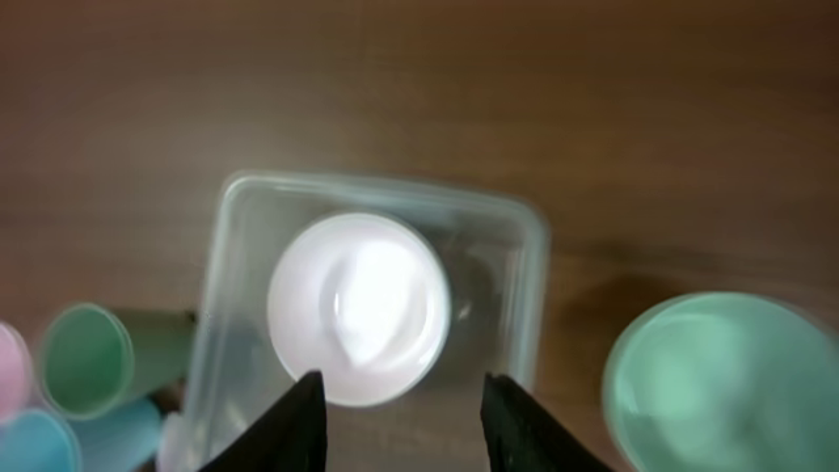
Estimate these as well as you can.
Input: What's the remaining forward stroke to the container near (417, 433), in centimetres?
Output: Estimated 15.0 cm.
